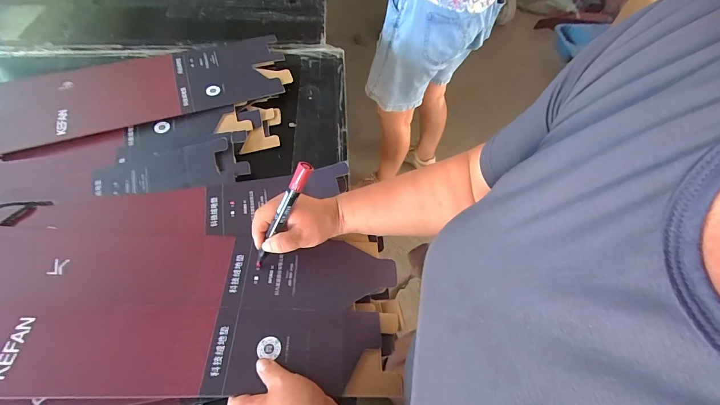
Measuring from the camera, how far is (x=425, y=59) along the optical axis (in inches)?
36.55

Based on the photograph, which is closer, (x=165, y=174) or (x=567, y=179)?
(x=567, y=179)

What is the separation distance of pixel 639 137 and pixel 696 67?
0.137 feet

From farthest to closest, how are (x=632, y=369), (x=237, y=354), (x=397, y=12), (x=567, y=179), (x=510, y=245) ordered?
(x=397, y=12) → (x=237, y=354) → (x=510, y=245) → (x=567, y=179) → (x=632, y=369)

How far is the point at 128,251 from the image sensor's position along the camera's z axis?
42.8 cm

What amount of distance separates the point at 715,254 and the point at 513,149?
174mm

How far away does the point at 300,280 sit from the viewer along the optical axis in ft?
1.43

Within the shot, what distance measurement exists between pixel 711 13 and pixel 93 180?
0.74 metres

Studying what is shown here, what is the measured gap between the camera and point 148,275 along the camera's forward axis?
0.42 metres

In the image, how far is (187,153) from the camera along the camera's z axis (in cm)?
57.4

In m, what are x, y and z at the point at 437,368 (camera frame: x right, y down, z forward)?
(0.052, 0.112, 0.218)

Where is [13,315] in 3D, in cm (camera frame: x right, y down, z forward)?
(-39.3, 12.8, 36.8)

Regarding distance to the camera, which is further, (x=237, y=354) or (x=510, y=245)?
(x=237, y=354)

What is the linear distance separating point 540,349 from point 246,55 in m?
0.77

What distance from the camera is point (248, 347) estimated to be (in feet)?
1.24

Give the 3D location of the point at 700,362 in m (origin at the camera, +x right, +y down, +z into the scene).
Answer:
(0.122, 0.057, 0.116)

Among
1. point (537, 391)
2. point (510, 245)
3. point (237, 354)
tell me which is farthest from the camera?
point (237, 354)

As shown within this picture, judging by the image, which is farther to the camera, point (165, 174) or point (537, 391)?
point (165, 174)

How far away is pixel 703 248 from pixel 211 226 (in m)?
0.49

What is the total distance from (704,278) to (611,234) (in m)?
0.04

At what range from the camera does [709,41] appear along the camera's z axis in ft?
0.53

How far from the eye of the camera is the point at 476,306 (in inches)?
8.48

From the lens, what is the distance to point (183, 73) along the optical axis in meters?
0.68
